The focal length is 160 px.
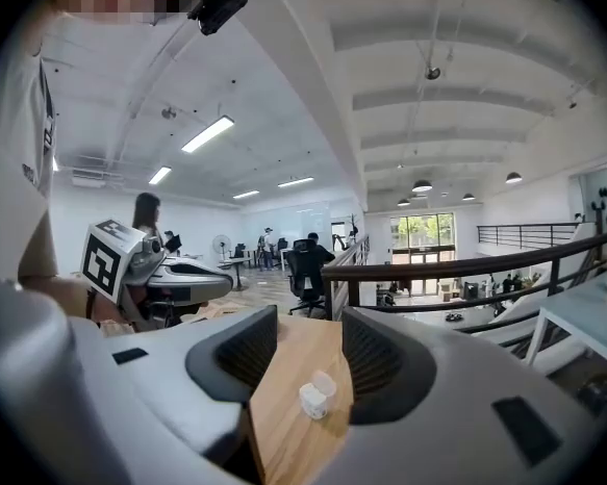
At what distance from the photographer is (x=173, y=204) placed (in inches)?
197.69

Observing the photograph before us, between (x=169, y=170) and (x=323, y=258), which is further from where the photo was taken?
(x=169, y=170)

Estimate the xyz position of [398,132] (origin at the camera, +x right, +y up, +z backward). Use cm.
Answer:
(249.5, 289.1, -321.1)

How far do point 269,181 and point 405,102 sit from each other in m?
5.67

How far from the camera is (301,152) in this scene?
14.926 feet

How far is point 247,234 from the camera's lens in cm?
717.5

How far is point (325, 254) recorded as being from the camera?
2.14 meters

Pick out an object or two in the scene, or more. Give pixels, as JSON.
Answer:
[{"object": "container", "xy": [309, 400]}]

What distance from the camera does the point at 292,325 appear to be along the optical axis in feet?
2.56

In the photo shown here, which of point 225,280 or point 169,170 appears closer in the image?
point 225,280

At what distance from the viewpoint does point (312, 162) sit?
5.24 meters

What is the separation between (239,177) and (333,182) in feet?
12.82

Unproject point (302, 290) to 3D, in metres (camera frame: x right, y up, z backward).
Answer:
(-0.016, -0.651, -2.076)

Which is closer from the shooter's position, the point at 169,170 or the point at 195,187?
the point at 169,170

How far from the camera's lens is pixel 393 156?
4327 mm

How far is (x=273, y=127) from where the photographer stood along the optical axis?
3225mm

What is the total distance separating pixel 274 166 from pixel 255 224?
2.79m
